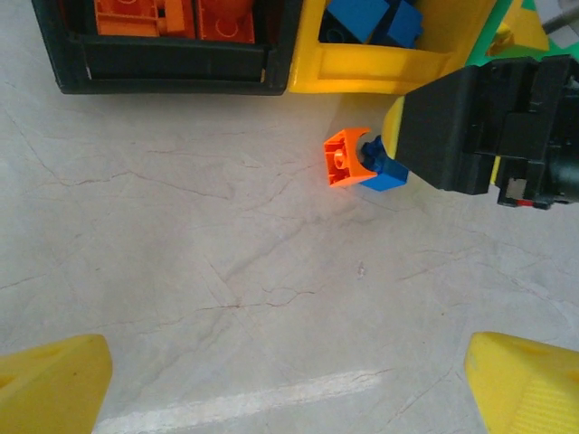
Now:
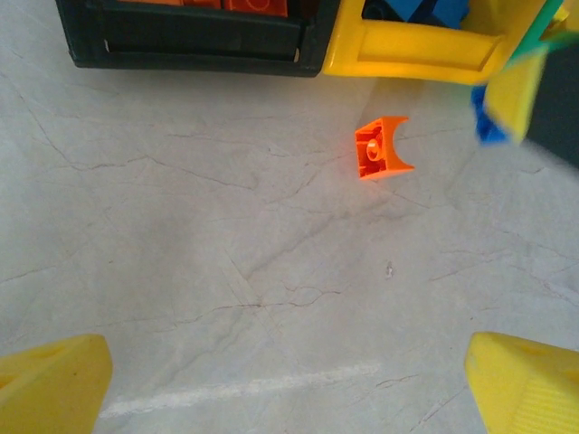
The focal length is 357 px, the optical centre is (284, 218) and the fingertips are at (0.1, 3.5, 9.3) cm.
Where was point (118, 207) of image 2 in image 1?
[103, 218]
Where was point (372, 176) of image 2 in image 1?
[341, 183]
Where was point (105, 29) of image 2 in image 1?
[87, 60]
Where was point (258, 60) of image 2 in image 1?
[227, 81]
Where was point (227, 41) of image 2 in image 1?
[199, 66]
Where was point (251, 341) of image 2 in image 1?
[231, 340]
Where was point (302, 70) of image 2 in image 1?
[268, 90]
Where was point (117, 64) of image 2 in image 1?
[99, 90]
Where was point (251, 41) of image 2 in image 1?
[221, 65]
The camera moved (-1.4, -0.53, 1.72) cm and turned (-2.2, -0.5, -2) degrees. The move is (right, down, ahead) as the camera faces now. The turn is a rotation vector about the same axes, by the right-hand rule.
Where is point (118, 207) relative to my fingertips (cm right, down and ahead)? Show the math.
In image 1: (103, 218)
Lens distortion: small
Without the rotation = (103, 218) rotated by (2.2, 0.5, 2) degrees = (107, 198)
Disparity in x = 107 − 118 = -11 px
Pixels from centre = 107 − 284 = -177 px
Depth = (focal length × move right − pixels from centre × move ahead) ÷ disparity = (357 × (-1.4) − (-177) × 1.72) ÷ (-11) = (-499.8 − (-304.44)) ÷ (-11) = -195.36 ÷ (-11) = 17.8 cm
Right of the camera = (x − centre x) × depth ÷ focal length = (118 − 284) × 17.8 ÷ 357 = -8.3 cm
Down from the camera = (y − centre y) × depth ÷ focal length = (207 − 218) × 17.8 ÷ 357 = -0.5 cm
From the fingertips = (right, down, depth) − fingertips = (-8.3, -0.5, 17.8) − (0.1, 3.5, 9.3) = (-8.4, -4.0, 8.5) cm
If I closed now, would that point be between the fingertips? no
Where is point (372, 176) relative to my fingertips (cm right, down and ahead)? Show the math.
In image 1: (341, 183)
Lens distortion: small
Without the rotation = (341, 183) rotated by (2.2, 0.5, 2) degrees = (346, 171)
Disparity in x = 346 − 372 = -26 px
Pixels from centre = 346 − 284 = 62 px
Depth = (focal length × move right − pixels from centre × move ahead) ÷ disparity = (357 × (-1.4) − 62 × 1.72) ÷ (-26) = (-499.8 − 106.64) ÷ (-26) = -606.44 ÷ (-26) = 23.3 cm
Right of the camera = (x − centre x) × depth ÷ focal length = (372 − 284) × 23.3 ÷ 357 = 5.7 cm
Down from the camera = (y − centre y) × depth ÷ focal length = (176 − 218) × 23.3 ÷ 357 = -2.7 cm
From the fingertips = (right, down, depth) − fingertips = (5.7, -2.7, 23.3) − (0.1, 3.5, 9.3) = (5.6, -6.2, 14.0) cm
If I closed now, would that point be between the fingertips? no
